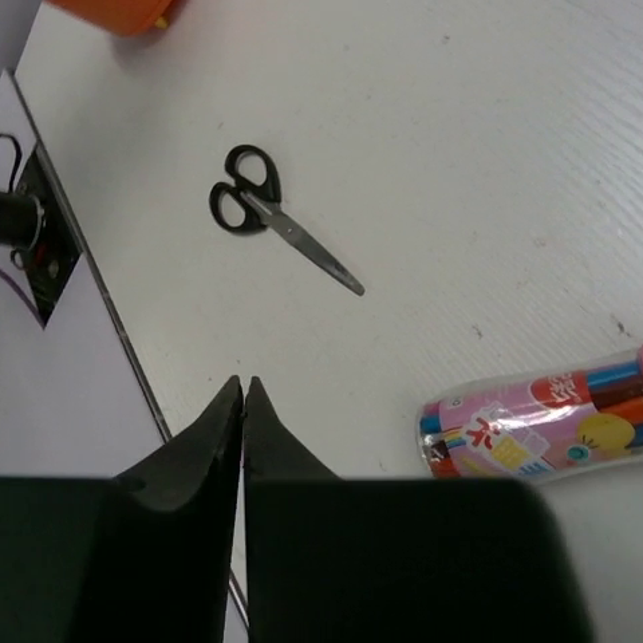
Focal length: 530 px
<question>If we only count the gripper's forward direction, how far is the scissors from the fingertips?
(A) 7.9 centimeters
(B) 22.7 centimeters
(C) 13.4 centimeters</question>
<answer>B</answer>
